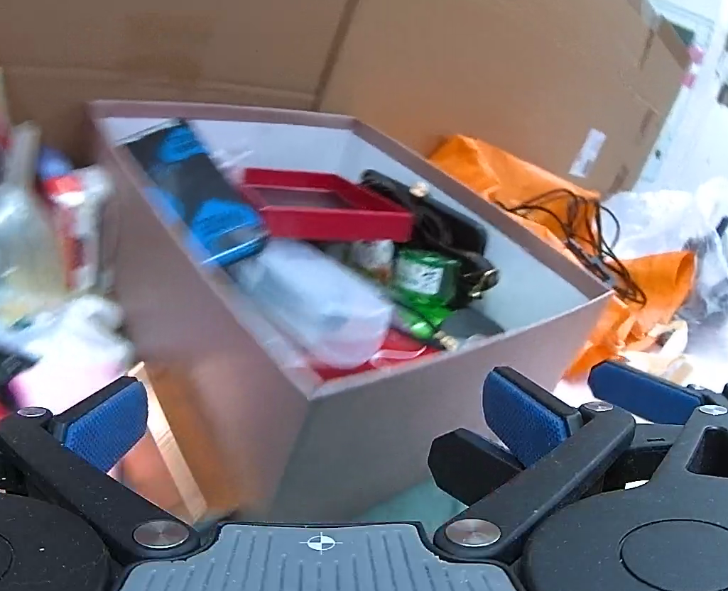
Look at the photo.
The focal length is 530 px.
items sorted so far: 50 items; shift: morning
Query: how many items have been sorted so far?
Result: 50 items
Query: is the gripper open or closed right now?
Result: the gripper is open, with its blue-padded fingers spread apart.
Query: Of the black-and-blue pouch @ (197,191) and the orange bag @ (530,184), which is a longer way from the camera?
Result: orange bag
Query: The black-and-blue pouch @ (197,191) is how far from the pinkish open box @ (367,396) in millimetres? Just the number.
Result: 179
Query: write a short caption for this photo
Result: an open box of assorted odds and ends
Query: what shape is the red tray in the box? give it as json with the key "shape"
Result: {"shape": "rectangular"}
